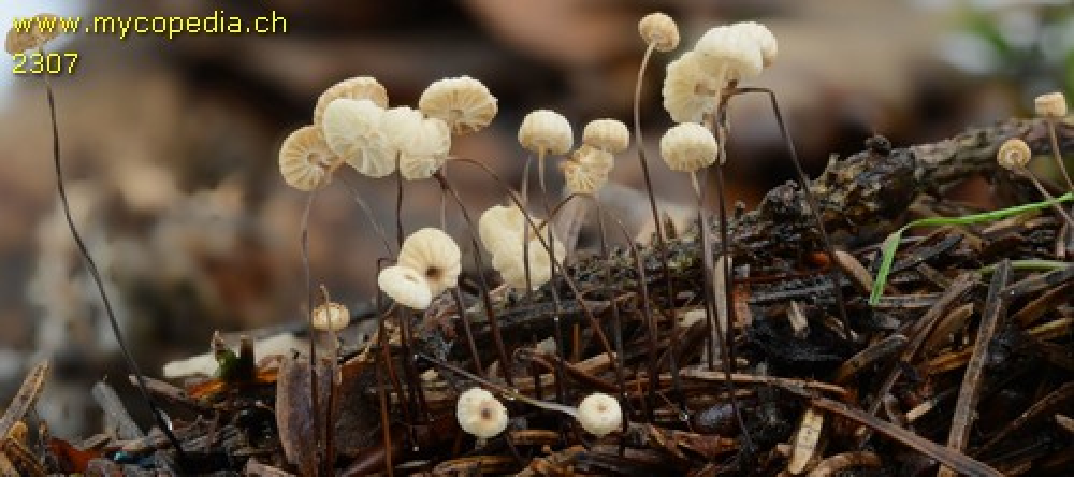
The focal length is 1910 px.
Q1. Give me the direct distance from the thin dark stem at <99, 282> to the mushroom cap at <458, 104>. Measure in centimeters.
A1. 3.7 cm.

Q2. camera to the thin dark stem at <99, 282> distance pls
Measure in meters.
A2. 0.169 m.

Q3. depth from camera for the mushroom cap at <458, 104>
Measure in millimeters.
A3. 160 mm.

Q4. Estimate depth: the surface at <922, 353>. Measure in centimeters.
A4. 17.0 cm.

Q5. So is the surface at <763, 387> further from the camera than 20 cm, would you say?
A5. No.

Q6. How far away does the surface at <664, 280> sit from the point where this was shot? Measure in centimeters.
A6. 18.0 cm.

